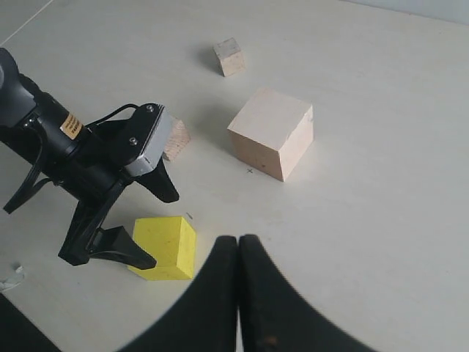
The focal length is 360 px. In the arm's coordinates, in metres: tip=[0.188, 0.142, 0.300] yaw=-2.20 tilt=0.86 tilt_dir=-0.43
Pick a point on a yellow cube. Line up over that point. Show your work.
Yellow cube: at (166, 238)
Where the gripper would land: (293, 327)
Error right in the picture ≈ -0.136 m
Error up in the picture ≈ 0.090 m
Picture right, in the arm's axes = (cos(yaw), sin(yaw)) = (cos(-2.20), sin(-2.20)) = (-0.589, -0.808)
Picture up, in the arm's axes = (-sin(yaw), cos(yaw)) = (0.808, -0.589)
Move = error right · picture right + error up · picture up = -0.136 · (-0.589, -0.808) + 0.090 · (0.808, -0.589) = (0.153, 0.057) m
New position = tip + move = (0.188, 0.142) + (0.153, 0.057) = (0.341, 0.199) m
Length of the move = √(0.153² + 0.057²) = 0.163 m
Lined up already (within 0.02 m)? 0.163 ≥ 0.02, so no
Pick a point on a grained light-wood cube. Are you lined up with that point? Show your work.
Grained light-wood cube: at (271, 131)
Where the gripper would land: (293, 327)
Error right in the picture ≈ -0.008 m
Error up in the picture ≈ 0.216 m
Picture right, in the arm's axes = (cos(yaw), sin(yaw)) = (cos(-2.20), sin(-2.20)) = (-0.589, -0.808)
Picture up, in the arm's axes = (-sin(yaw), cos(yaw)) = (0.808, -0.589)
Move = error right · picture right + error up · picture up = -0.008 · (-0.589, -0.808) + 0.216 · (0.808, -0.589) = (0.179, -0.121) m
New position = tip + move = (0.188, 0.142) + (0.179, -0.121) = (0.367, 0.021) m
Length of the move = √(0.179² + (-0.121)²) = 0.216 m
Lined up (within 0.02 m)? 0.216 ≥ 0.02, so no
